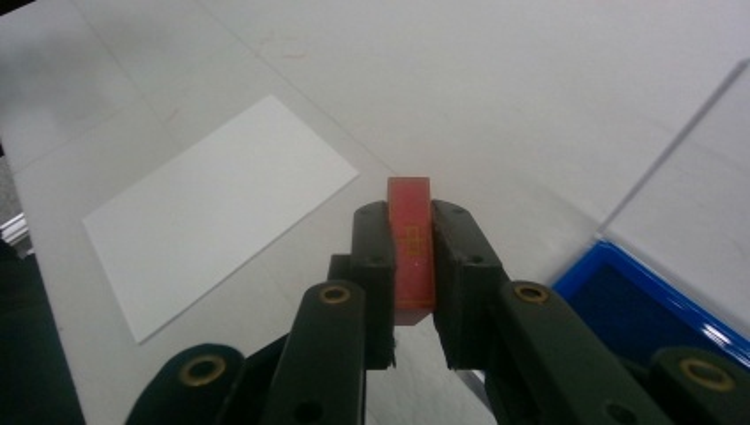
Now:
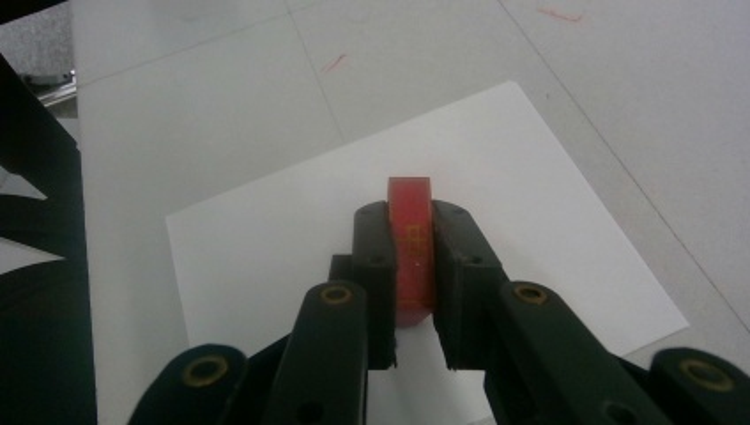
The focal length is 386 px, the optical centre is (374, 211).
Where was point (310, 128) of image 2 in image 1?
[162, 151]
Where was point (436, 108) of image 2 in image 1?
[231, 120]
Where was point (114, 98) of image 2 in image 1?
[38, 173]
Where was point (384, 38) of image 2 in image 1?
[199, 94]
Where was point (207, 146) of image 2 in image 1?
[102, 179]
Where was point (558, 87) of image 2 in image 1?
[294, 90]
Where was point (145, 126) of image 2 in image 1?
[62, 181]
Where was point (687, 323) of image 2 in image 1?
[360, 172]
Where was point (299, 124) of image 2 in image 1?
[155, 151]
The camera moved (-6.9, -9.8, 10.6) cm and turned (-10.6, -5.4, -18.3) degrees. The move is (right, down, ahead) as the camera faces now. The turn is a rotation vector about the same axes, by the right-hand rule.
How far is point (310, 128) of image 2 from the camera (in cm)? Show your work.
In image 1: (162, 151)
Lens distortion: small
Corrected for the turn = (162, 151) rotated by (10.6, 5.4, 18.3) degrees = (236, 20)
Parallax in y = 20 − 128 = -108 px
Pixels from centre = 20 − 211 = -191 px
Depth = (focal length × move down − pixels from centre × move ahead) ÷ parallax = (386 × (-9.8) − (-191) × 10.6) ÷ (-108) = (-3782.8 − (-2024.6)) ÷ (-108) = -1758.2 ÷ (-108) = 16.3 cm
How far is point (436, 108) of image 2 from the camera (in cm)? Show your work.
In image 1: (231, 120)
Lens distortion: small
Corrected for the turn = (231, 120) rotated by (10.6, 5.4, 18.3) degrees = (310, 7)
Parallax in x = 310 − 436 = -126 px
Pixels from centre = 310 − 374 = -64 px
Depth = (focal length × move right − pixels from centre × move ahead) ÷ parallax = (386 × (-6.9) − (-64) × 10.6) ÷ (-126) = (-2663.4 − (-678.4)) ÷ (-126) = -1985 ÷ (-126) = 15.8 cm
